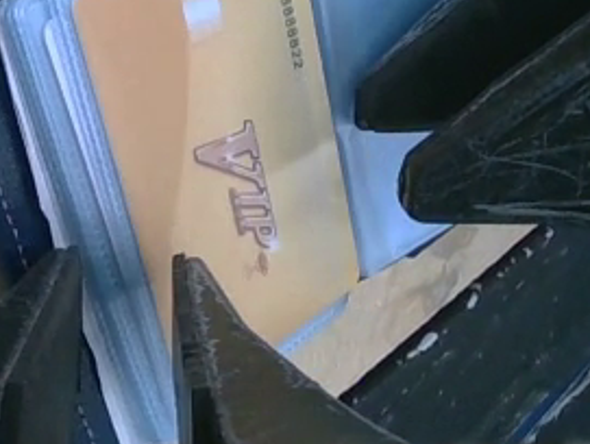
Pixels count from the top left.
<question>Let me know the depth of the gold credit card at pixel (210, 127). Use cm.</question>
<answer>16.1</answer>
<question>Let me know the depth of the point at (268, 79). Use cm.</question>
<answer>16.9</answer>
<question>Let me know the depth of the point at (510, 329). Use cm.</question>
<answer>28.9</answer>
<question>Let me know the depth of the point at (436, 3). Use cm.</question>
<answer>20.2</answer>
<question>Let me know the depth of the point at (125, 190). Use cm.</question>
<answer>15.0</answer>
<question>Let me know the depth of the point at (554, 177). Use cm.</question>
<answer>16.2</answer>
<question>Which is nearest the camera out of the point at (449, 33) and the point at (554, 438)?</question>
<answer>point at (449, 33)</answer>
<question>How far off is the point at (554, 177) from the gold credit card at pixel (210, 127)? Use cm.</question>
<answer>6.3</answer>
